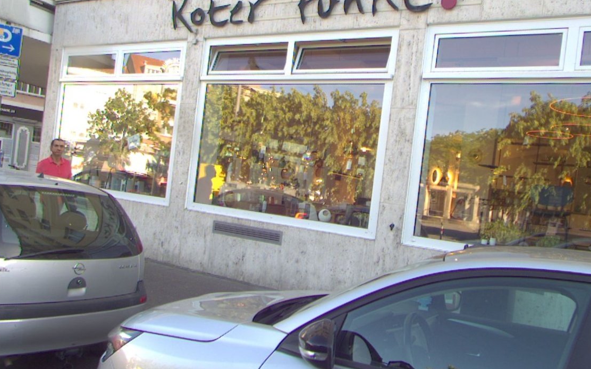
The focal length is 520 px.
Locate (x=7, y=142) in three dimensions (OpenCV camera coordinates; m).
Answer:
(-13.87, -1.95, 25.78)

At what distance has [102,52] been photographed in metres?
9.64

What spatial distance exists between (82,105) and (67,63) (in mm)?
858

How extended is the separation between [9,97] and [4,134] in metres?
20.8

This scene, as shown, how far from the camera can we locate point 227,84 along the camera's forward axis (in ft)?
26.4

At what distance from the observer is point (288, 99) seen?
603 inches

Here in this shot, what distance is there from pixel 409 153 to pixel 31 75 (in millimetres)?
12140

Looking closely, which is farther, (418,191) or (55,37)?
(55,37)

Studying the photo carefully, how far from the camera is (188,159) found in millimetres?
8359

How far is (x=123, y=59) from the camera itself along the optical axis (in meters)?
9.40

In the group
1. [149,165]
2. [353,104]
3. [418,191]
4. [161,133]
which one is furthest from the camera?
[161,133]

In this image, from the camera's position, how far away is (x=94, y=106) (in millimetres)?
10982

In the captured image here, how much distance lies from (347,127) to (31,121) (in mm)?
19698

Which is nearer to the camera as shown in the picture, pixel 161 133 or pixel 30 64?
pixel 30 64

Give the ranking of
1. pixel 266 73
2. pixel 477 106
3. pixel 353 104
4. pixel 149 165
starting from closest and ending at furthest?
pixel 266 73
pixel 149 165
pixel 477 106
pixel 353 104

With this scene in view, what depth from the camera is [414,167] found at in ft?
21.0

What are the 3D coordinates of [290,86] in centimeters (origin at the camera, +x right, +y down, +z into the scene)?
(-6, -136, 760)

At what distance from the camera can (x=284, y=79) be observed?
7.41 meters

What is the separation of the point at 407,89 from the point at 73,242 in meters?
4.32

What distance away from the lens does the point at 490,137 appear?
11.1 m

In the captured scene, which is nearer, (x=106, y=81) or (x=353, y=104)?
(x=106, y=81)

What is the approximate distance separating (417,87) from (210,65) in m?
3.47

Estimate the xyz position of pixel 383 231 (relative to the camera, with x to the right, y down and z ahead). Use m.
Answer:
(1.10, 0.57, 6.51)
